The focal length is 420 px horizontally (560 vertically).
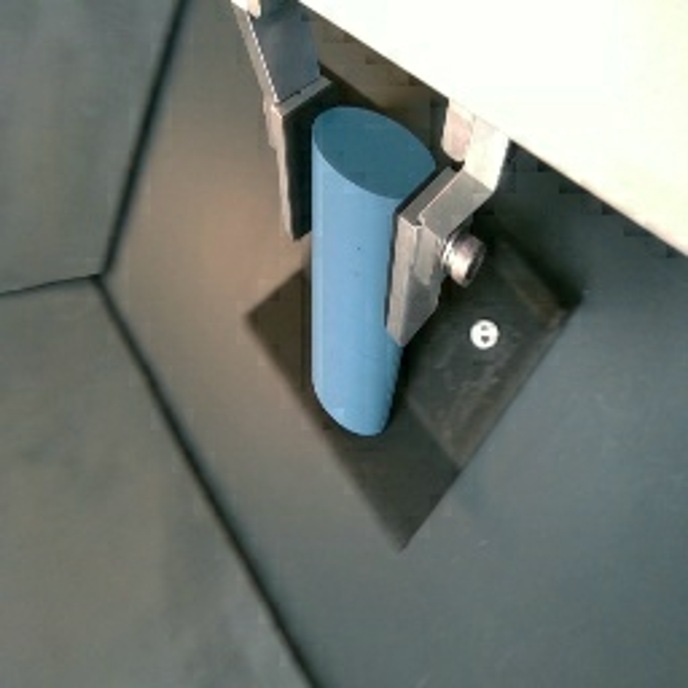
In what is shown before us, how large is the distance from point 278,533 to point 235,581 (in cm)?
3.9

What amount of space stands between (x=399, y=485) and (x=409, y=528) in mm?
15

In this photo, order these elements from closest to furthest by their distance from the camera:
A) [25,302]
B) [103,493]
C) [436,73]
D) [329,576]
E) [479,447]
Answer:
1. [436,73]
2. [479,447]
3. [329,576]
4. [103,493]
5. [25,302]

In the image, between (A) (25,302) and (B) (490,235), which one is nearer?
(B) (490,235)

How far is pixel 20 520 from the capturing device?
0.973 ft

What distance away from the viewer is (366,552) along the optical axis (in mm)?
237

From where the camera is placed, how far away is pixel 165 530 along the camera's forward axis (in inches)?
11.49

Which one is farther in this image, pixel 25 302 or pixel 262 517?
pixel 25 302

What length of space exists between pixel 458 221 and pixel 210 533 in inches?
9.94

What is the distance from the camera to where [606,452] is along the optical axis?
0.170 metres

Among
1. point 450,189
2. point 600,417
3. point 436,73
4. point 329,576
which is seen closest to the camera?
point 436,73

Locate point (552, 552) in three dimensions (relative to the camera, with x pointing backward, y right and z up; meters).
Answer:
(-0.184, 0.095, -0.069)

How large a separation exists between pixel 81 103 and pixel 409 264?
1.006 ft

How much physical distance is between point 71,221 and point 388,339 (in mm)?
308

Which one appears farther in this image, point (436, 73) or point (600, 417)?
point (600, 417)

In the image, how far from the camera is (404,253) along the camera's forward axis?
111 millimetres

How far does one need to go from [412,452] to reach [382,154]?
11.0cm

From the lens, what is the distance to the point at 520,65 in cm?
6.3

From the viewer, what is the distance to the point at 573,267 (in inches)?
6.78

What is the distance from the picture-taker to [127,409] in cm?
32.6

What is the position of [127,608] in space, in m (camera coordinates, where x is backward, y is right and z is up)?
(-0.274, -0.138, -0.131)

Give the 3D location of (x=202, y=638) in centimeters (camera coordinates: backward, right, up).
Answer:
(-26.7, -8.5, -14.2)

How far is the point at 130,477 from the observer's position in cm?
30.6
